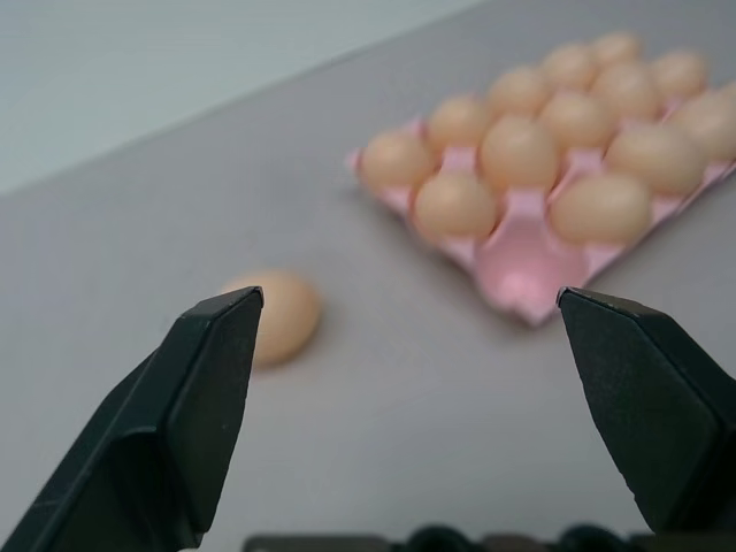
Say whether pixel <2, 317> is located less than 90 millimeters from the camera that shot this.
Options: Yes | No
No
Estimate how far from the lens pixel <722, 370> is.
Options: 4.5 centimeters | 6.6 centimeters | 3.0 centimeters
6.6 centimeters
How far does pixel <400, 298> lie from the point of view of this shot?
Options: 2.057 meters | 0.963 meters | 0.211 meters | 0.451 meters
0.211 meters
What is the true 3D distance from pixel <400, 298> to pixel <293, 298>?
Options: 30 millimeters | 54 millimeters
54 millimeters
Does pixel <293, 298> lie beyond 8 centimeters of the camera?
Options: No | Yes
Yes
